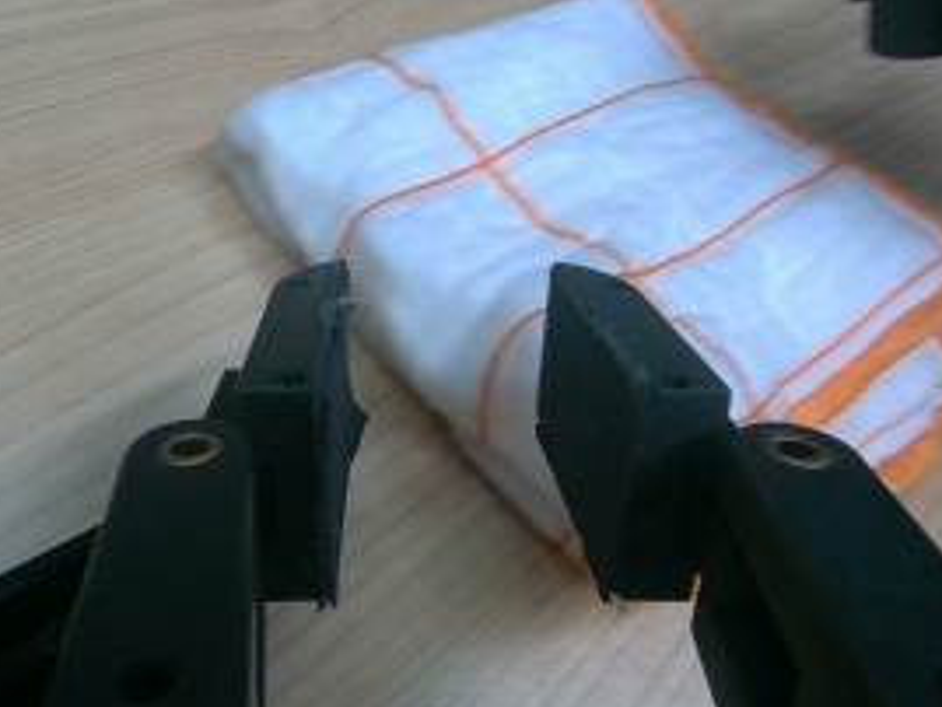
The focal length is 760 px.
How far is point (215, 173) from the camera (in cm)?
17.6
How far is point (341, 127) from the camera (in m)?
0.161
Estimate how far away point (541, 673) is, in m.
0.130
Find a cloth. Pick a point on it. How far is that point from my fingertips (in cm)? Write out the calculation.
Where the fingertips would meet: pixel (443, 355), depth ≈ 11.4 cm
Cloth: pixel (618, 236), depth ≈ 16.3 cm
Forward = object depth - fingertip depth = 16.3 - 11.4 = 4.9 cm
Right of the fingertips ≈ 4.2 cm
Down from the fingertips ≈ -2.2 cm
Distance = √(forward² + right² + down²) = √(4.9² + 4.2² + (-2.2)²) = 6.8 cm
